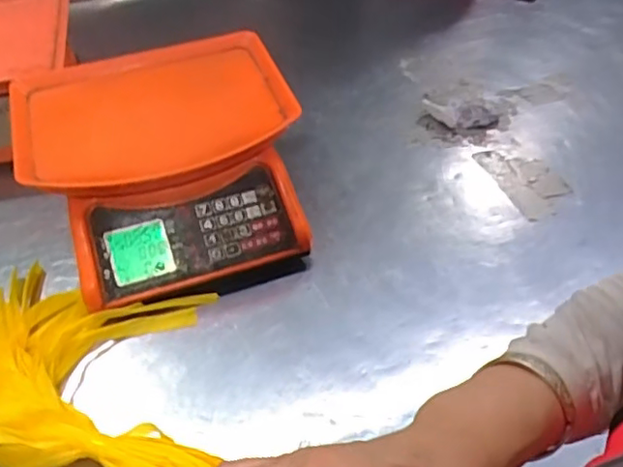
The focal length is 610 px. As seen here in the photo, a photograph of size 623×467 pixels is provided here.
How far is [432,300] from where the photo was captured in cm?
61.7

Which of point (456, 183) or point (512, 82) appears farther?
point (512, 82)

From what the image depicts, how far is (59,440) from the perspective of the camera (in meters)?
0.488

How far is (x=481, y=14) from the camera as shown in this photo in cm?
99.1

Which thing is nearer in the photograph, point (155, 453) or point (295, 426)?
point (155, 453)

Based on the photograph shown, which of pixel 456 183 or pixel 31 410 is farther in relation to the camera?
pixel 456 183

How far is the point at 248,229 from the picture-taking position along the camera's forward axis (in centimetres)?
63.2

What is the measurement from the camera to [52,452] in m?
0.488

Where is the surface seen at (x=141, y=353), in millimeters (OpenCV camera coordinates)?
(-168, 119, 601)

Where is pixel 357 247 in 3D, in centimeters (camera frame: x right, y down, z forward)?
(5.1, 1.5, 67.3)

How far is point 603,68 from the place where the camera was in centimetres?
90.1

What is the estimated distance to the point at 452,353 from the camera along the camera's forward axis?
60.6cm

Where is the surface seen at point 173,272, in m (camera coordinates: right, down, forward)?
(-0.138, 0.039, 0.611)

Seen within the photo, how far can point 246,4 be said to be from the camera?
1.141m

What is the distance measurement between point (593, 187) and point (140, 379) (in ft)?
1.817

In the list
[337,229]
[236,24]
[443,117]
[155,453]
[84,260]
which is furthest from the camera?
[236,24]

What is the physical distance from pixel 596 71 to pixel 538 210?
32.6 cm

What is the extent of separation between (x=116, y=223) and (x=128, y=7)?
2.251ft

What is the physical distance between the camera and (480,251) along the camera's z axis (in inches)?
25.94

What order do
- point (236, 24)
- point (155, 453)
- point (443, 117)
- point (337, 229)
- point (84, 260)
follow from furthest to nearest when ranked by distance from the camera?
point (236, 24) → point (443, 117) → point (337, 229) → point (84, 260) → point (155, 453)

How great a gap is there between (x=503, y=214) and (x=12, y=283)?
21.37 inches

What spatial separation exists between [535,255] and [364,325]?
0.686 feet

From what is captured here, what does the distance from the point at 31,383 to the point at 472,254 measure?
448 mm
